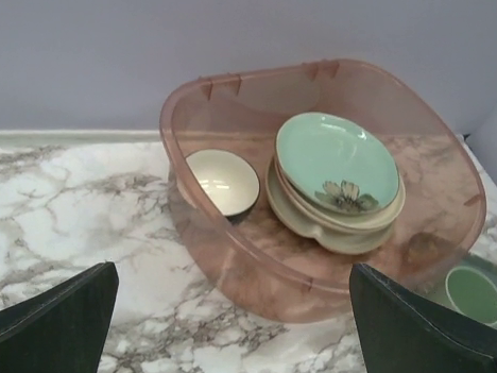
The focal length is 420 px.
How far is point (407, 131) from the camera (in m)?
0.657
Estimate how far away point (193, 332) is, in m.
0.492
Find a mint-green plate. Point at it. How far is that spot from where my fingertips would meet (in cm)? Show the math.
Where the fingertips would meet: pixel (232, 274), depth ≈ 14.9 cm
Mint-green plate: pixel (333, 160), depth ≈ 62.8 cm
Ahead = object depth − fingertip depth = 62.8 − 14.9 = 47.9 cm
Right of the fingertips ≈ 13.3 cm
Down from the fingertips ≈ -11.1 cm
Distance = √(ahead² + right² + down²) = √(47.9² + 13.3² + (-11.1)²) = 50.9 cm
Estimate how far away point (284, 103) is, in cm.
62.2
